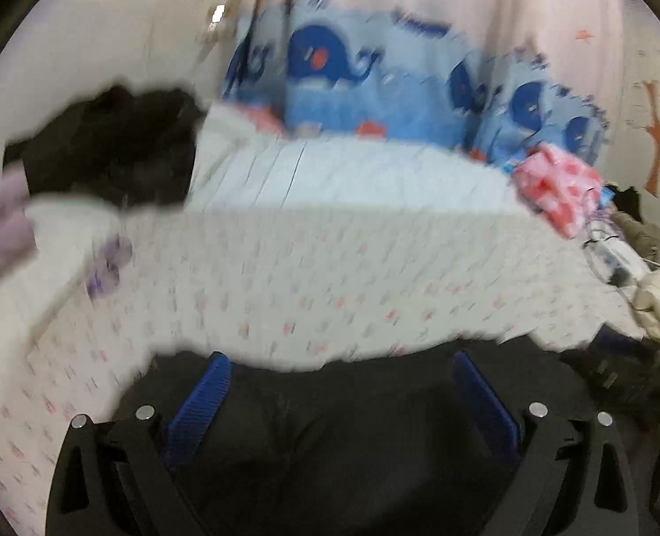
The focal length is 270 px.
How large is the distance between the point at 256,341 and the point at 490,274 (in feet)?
1.08

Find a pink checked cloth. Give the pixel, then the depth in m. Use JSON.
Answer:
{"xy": [558, 189], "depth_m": 0.547}

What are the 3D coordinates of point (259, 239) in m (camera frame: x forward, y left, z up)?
(0.388, 0.101, 0.041)

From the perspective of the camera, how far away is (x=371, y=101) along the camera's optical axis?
29.28 inches

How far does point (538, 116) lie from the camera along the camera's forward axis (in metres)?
0.64

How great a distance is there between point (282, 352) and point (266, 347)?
16mm

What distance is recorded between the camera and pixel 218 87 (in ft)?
2.53

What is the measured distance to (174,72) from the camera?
706 mm

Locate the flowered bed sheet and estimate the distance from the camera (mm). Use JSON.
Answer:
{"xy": [295, 270], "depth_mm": 338}

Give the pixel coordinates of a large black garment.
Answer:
(340, 425)

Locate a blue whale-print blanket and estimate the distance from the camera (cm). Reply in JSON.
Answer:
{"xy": [384, 83], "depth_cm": 71.4}

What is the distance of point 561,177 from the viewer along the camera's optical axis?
585 mm

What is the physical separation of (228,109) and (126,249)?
20.65 inches

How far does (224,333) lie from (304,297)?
0.10m

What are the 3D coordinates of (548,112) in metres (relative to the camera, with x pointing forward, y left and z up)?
(0.646, -0.789, 0.591)

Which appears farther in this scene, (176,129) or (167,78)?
(167,78)

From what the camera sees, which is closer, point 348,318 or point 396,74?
point 348,318

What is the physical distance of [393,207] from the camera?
511mm

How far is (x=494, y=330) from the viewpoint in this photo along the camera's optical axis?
10.60 inches

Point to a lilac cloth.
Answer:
[4,225]

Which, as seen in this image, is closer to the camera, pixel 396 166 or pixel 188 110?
pixel 188 110

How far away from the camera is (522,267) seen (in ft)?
1.23
